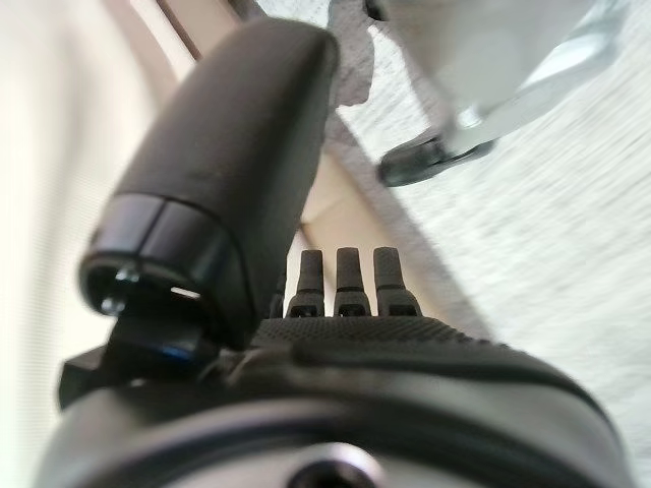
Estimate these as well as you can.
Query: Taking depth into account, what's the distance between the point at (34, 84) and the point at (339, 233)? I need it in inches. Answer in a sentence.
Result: I get 14.8 inches.
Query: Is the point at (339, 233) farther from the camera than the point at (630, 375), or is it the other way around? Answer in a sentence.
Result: It's the point at (630, 375).
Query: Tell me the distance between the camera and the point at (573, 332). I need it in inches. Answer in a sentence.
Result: It's 22.1 inches away.
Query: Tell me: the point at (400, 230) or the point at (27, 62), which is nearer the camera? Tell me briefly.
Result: The point at (27, 62).
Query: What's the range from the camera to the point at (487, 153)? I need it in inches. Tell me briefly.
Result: Maybe 21.6 inches.
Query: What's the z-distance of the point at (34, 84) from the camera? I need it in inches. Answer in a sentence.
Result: I'd estimate 11.9 inches.
